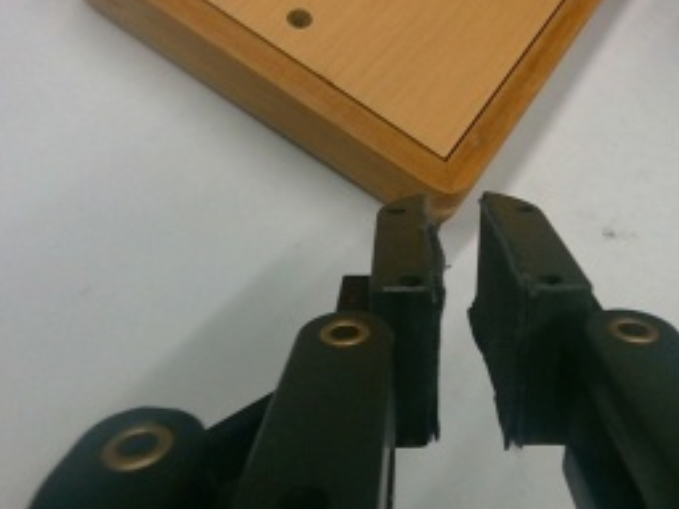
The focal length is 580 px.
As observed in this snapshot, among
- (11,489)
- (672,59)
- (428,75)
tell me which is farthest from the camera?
(672,59)

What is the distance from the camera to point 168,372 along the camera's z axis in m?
0.131

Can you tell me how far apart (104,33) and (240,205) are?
63mm

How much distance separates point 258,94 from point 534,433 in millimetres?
105

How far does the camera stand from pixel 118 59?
16.3cm

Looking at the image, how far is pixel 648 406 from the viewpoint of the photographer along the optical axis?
0.057 m

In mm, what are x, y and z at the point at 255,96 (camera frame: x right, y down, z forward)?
(-20, -39, 149)

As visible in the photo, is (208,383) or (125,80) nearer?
(208,383)

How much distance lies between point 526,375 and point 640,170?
0.121 meters

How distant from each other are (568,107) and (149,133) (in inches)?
4.87

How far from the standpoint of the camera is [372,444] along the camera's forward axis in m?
0.060

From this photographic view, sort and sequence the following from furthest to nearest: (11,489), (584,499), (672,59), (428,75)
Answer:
(672,59)
(428,75)
(11,489)
(584,499)

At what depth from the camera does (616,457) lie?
0.207 ft

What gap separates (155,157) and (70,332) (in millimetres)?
47

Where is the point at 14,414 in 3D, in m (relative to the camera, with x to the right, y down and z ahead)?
(-0.066, 0.033, 0.125)

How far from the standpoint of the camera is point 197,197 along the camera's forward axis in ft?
0.488

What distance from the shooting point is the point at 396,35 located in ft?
0.487

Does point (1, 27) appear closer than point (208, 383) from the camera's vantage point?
No

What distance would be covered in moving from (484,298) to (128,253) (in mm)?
86

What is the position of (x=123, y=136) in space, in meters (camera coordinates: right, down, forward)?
(-0.054, -0.030, 0.153)

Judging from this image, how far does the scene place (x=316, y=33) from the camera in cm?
14.6

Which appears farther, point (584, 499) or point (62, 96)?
point (62, 96)

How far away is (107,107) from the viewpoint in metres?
0.156
